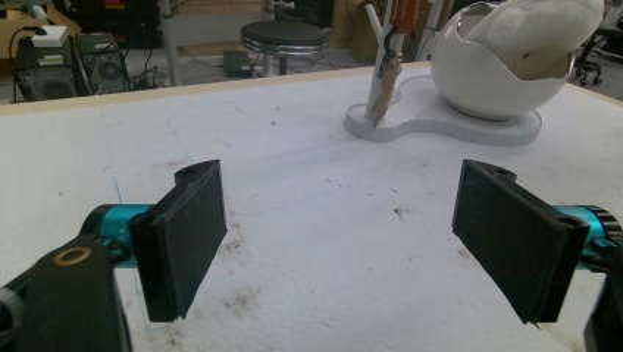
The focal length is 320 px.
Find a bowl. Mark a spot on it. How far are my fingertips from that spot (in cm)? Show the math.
Where the fingertips would meet: at (340, 194), depth ~ 11.2 cm
Bowl: at (506, 72), depth ~ 29.4 cm
Ahead = object depth - fingertip depth = 29.4 - 11.2 = 18.2 cm
Right of the fingertips ~ 17.2 cm
Down from the fingertips ~ -10.2 cm
Total distance = sqrt(ahead**2 + right**2 + down**2) = sqrt(18.2**2 + 17.2**2 + (-10.2)**2) = 27.0 cm
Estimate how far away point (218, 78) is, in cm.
202.6
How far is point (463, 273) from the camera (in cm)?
19.2
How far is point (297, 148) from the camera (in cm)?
28.6
